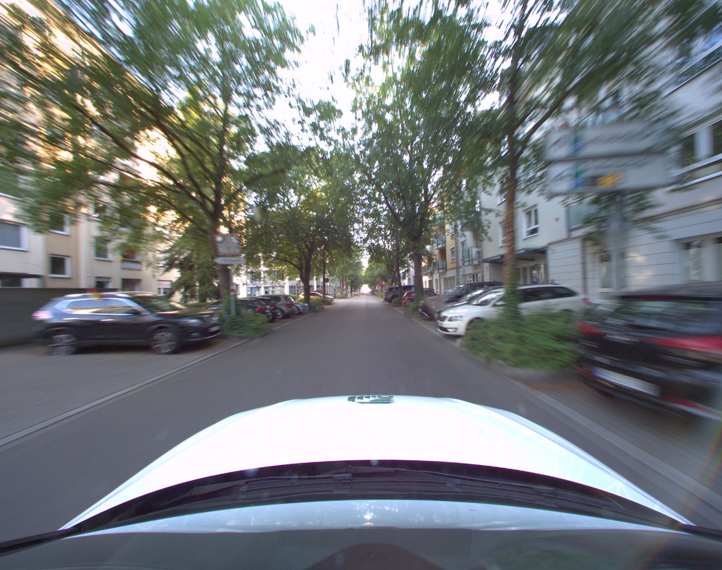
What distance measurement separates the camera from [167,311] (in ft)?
26.9

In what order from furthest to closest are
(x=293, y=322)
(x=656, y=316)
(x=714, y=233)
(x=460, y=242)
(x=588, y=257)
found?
(x=460, y=242) → (x=293, y=322) → (x=588, y=257) → (x=714, y=233) → (x=656, y=316)

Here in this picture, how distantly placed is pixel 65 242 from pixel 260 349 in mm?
20081

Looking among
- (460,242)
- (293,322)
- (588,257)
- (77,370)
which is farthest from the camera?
(460,242)

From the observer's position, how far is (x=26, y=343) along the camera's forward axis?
9.28 meters

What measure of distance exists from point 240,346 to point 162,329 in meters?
2.09

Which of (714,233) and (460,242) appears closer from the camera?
(714,233)

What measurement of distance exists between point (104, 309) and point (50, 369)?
1.96m

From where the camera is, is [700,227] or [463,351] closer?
[463,351]

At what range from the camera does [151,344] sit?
310 inches

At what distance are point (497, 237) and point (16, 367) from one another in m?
21.9

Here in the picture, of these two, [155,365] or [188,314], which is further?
[188,314]

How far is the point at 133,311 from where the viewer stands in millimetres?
7769

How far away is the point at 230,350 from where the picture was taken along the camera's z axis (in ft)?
27.5

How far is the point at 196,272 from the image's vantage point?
25862mm

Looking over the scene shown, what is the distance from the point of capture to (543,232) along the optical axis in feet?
46.5

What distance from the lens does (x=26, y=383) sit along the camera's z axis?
5408mm

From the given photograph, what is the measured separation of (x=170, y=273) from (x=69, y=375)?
25.9 m

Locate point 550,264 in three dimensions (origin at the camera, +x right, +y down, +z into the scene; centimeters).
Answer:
(934, -100, 1370)

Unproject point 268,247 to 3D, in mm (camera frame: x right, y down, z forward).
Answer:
(-4973, -1988, 15342)

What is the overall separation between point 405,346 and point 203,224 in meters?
8.83

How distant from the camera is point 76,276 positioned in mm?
19504

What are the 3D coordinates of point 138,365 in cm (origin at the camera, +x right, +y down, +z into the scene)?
(-513, 185, 661)
